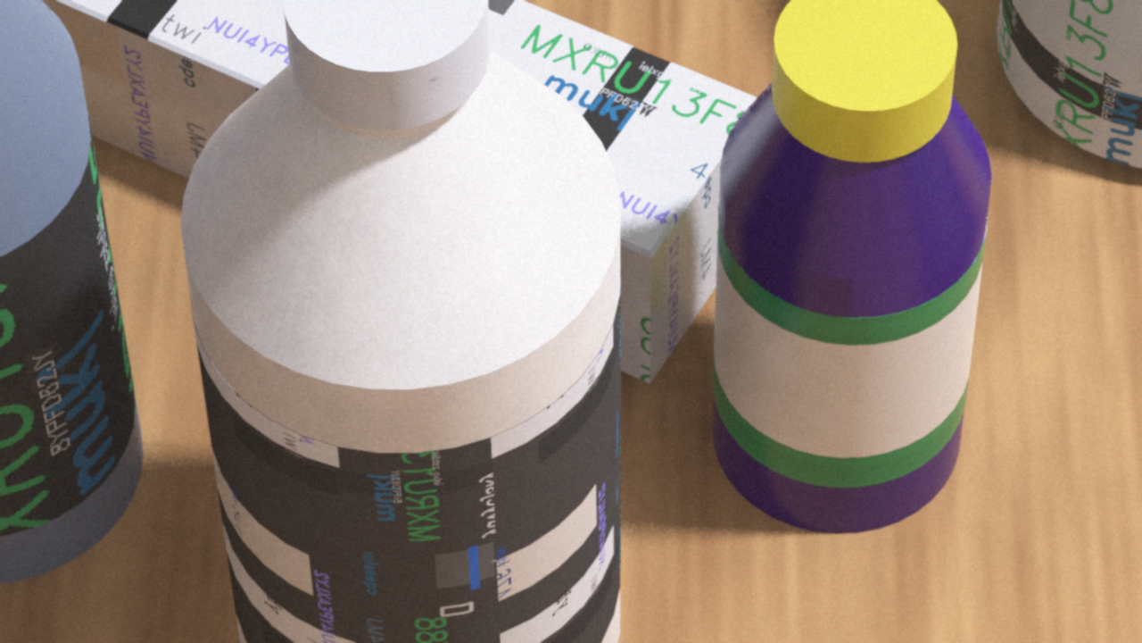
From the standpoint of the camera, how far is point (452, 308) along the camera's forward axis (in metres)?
0.58

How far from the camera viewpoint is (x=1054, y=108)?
0.76 metres

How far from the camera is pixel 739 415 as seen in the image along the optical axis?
27.53 inches

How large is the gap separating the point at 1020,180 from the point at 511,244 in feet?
0.66

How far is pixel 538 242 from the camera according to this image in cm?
59.0

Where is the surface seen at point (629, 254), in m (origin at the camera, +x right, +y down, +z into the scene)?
(0.011, -0.012, 0.704)

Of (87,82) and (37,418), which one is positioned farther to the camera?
(87,82)

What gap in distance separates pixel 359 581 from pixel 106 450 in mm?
84

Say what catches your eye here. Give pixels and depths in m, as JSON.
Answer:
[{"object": "bottle", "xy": [410, 339], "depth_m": 0.586}]

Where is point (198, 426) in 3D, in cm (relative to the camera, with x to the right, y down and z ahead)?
(-7.0, 2.0, 72.8)

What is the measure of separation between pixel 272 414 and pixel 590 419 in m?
0.05

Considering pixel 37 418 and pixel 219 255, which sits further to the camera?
pixel 37 418

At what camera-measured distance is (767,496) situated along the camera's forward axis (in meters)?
0.71

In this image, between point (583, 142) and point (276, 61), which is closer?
point (583, 142)

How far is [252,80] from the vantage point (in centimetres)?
72.7

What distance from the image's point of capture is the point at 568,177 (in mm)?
598

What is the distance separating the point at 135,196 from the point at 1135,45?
7.72 inches

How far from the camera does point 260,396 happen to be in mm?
603
